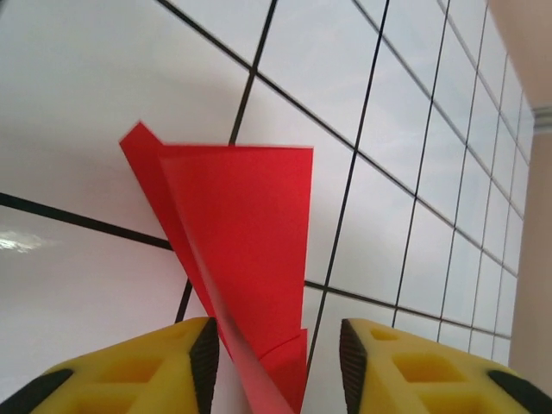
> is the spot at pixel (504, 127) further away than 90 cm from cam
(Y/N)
N
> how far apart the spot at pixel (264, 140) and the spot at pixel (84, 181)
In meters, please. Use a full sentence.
A straight line from the spot at pixel (264, 140) to the spot at pixel (84, 181) would be 0.09 m long.
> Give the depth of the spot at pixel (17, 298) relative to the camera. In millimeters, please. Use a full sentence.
The spot at pixel (17, 298) has a depth from the camera of 115 mm.
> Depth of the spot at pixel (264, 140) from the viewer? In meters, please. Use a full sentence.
The camera sees the spot at pixel (264, 140) at a depth of 0.19 m.
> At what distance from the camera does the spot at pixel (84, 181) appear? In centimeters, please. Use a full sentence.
The distance between the lens and the spot at pixel (84, 181) is 13 cm.
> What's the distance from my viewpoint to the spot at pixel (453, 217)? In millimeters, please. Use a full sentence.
The estimated depth of the spot at pixel (453, 217) from the camera is 370 mm.
